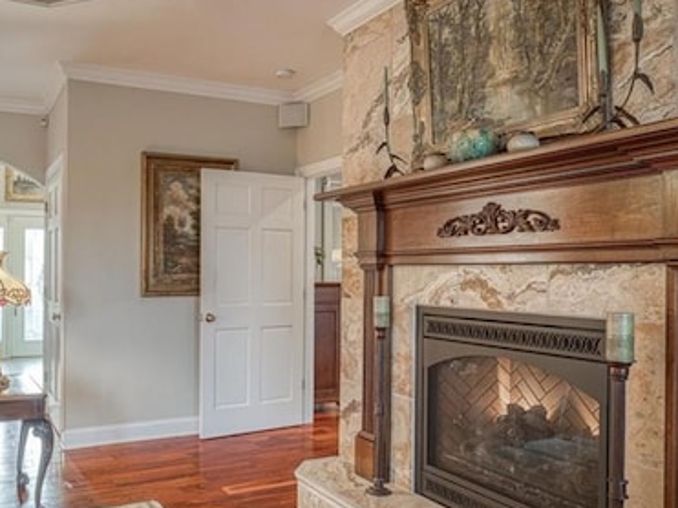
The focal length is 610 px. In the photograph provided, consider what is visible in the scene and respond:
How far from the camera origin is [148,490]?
131 inches

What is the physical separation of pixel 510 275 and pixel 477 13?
3.62ft

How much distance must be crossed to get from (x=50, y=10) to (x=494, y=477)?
10.7 ft

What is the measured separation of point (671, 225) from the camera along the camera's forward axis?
1.95m

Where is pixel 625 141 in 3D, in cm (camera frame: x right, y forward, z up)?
(83, 197, 33)

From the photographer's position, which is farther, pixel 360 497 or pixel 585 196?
pixel 360 497

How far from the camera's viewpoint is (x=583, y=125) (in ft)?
7.51

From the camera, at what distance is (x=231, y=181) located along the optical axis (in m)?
4.57

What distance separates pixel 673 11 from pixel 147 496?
317cm

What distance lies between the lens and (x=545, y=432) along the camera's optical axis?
100 inches

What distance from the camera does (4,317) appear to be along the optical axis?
802cm

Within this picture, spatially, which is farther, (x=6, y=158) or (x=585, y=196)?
(x=6, y=158)

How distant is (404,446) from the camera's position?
2996 millimetres

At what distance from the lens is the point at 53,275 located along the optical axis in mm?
4662

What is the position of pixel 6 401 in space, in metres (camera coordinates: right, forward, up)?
(-1.60, 2.73, -0.71)

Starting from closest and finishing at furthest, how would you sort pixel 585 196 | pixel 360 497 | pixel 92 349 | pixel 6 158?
pixel 585 196
pixel 360 497
pixel 92 349
pixel 6 158

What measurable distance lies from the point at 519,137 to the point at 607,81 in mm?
318

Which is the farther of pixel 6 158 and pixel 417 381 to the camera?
pixel 6 158

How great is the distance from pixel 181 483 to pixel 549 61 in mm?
2867

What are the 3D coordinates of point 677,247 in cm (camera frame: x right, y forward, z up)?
(95, 193, 1)

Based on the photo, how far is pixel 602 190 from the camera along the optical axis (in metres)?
2.20

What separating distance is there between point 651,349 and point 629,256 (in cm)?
30

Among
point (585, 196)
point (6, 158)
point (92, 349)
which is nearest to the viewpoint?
point (585, 196)
